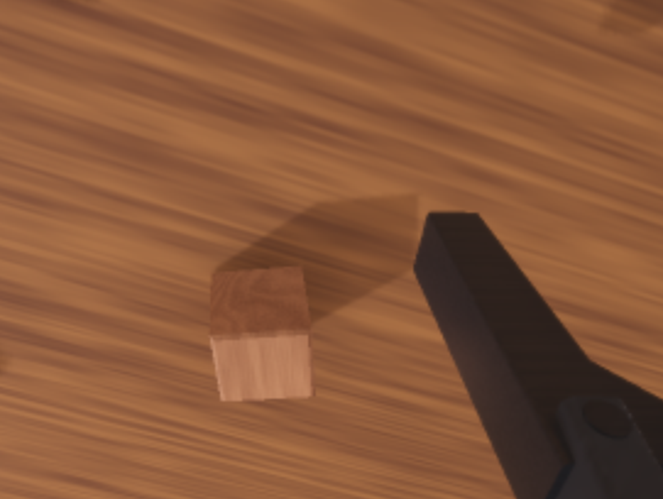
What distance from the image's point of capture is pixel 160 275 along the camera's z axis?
0.499 ft

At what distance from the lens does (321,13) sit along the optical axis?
116mm

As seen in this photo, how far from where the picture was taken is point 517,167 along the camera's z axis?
0.480ft

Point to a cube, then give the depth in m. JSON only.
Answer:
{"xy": [262, 333], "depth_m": 0.138}

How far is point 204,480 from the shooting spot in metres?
0.21

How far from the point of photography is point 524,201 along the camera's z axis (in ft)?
0.50

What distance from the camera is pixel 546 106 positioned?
13.7 centimetres

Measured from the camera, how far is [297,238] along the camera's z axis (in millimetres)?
150
